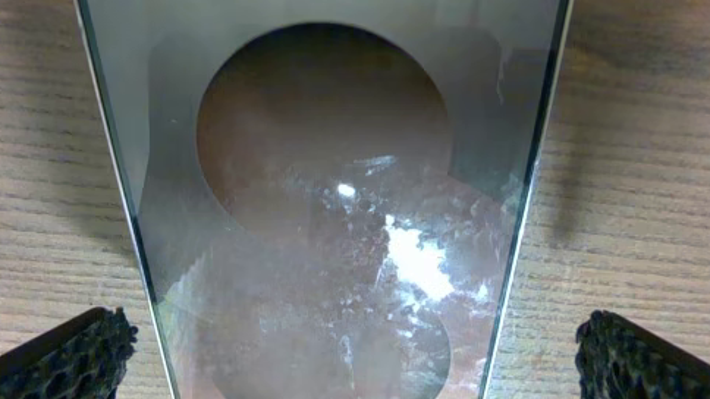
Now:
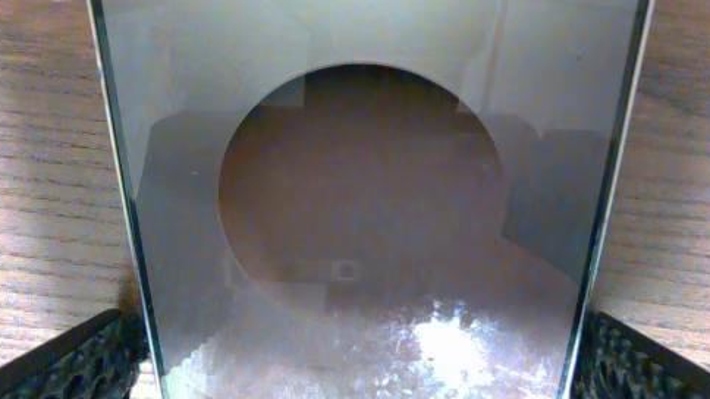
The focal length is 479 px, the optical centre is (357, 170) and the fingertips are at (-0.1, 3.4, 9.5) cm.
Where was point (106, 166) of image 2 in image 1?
[92, 115]
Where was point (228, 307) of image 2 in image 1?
[210, 239]
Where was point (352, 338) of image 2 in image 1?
[320, 265]
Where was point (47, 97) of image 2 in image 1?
[31, 51]
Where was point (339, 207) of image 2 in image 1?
[304, 150]
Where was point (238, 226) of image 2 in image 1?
[215, 170]
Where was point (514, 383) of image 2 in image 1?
[460, 300]
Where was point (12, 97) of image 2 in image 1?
out of view
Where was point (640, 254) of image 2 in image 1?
[572, 190]
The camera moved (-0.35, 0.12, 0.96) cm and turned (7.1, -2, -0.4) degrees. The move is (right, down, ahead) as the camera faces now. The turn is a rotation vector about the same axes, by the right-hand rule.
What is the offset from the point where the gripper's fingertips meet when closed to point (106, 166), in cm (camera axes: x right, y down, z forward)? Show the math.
Match in image 1: (92, 115)
Lens distortion: small
With the camera's turn undone = (92, 115) rotated by (-7.1, 2, 0.4) degrees = (115, 173)
Disparity in x = 115 − 106 = 9 px, too small to triangulate
Depth by eye ≈ 8.2 cm
Right of the camera = (x − centre x) × depth / focal length = (106 − 357) × 8.2 / 479 = -4.3 cm
Down from the camera = (y − centre y) × depth / focal length = (166 − 170) × 8.2 / 479 = -0.1 cm
From the fingertips = (right, down, depth) − fingertips = (-4.3, -0.1, 8.2) − (-0.1, 3.4, 9.5) = (-4.2, -3.5, -1.3) cm
Between the fingers? no
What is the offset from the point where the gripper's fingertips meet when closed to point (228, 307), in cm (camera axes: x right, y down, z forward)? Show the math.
Match in image 1: (210, 239)
Lens distortion: small
With the camera's turn undone = (210, 239) rotated by (-7.1, 2, 0.4) degrees = (224, 299)
Disparity in y = 299 − 307 = -8 px, too small to triangulate
Depth by eye ≈ 8.1 cm
Right of the camera = (x − centre x) × depth / focal length = (228 − 357) × 8.1 / 479 = -2.2 cm
Down from the camera = (y − centre y) × depth / focal length = (307 − 170) × 8.1 / 479 = 2.3 cm
From the fingertips = (right, down, depth) − fingertips = (-2.2, 2.3, 8.1) − (-0.1, 3.4, 9.5) = (-2.1, -1.1, -1.4) cm
Between the fingers? maybe
